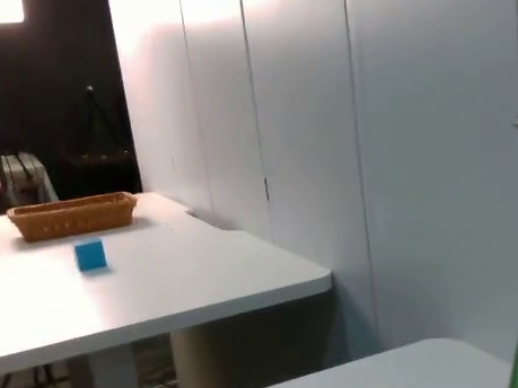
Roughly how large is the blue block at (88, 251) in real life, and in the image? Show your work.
True size ≈ 5.4 cm
Edge pixels: (87, 240), (92, 268)
Apparent size = √((92 − 87)² + (268 − 240)²) = 28 px
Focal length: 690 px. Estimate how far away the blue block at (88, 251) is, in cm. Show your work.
Distance from the camera = focal length × true size ÷ apparent size = 690 × 5.4 ÷ 28 = 133.1 cm
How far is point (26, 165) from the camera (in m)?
3.882
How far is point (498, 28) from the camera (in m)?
0.635
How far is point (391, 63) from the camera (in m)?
0.812
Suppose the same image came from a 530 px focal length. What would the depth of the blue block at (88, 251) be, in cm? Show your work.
Distance from the camera = focal length × true size ÷ apparent size = 530 × 5.4 ÷ 28 = 102.2 cm
